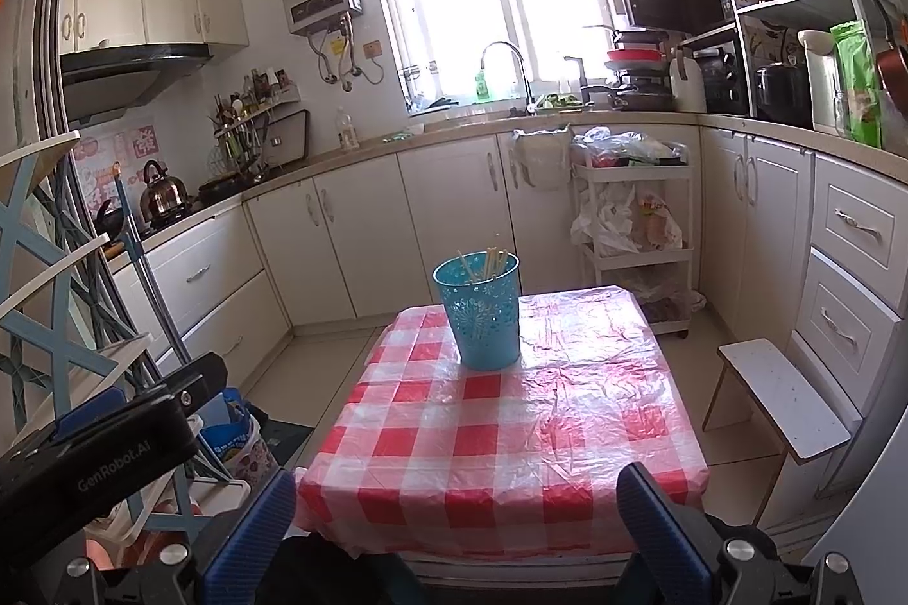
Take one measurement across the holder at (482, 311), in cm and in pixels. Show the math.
Real span ≈ 19.7 cm
Edge pixels: (475, 253), (478, 370)
Span in the image = sqrt((478 - 475)^2 + (370 - 253)^2) = 117 px
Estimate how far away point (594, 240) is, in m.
1.137
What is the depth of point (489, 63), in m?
1.512
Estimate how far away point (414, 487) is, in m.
0.455
